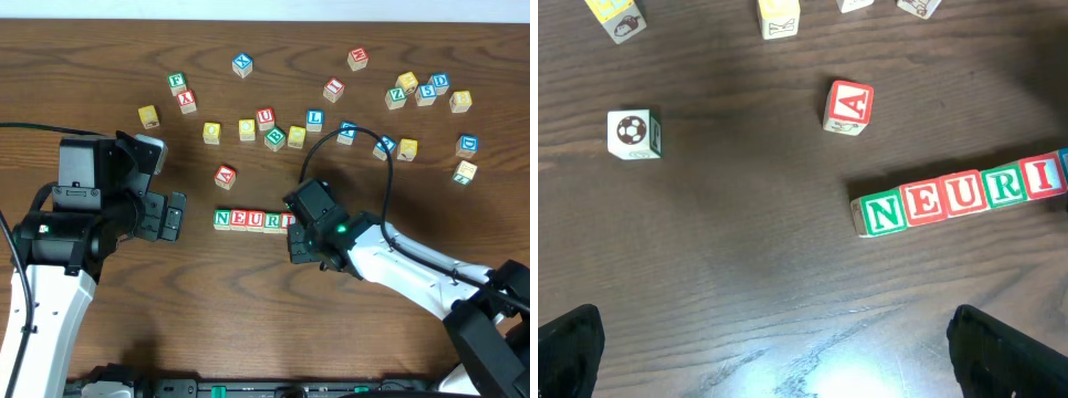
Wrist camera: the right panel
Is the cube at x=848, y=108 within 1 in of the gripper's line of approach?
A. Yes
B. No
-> B
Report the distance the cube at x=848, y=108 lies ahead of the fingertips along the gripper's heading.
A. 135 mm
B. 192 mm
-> B
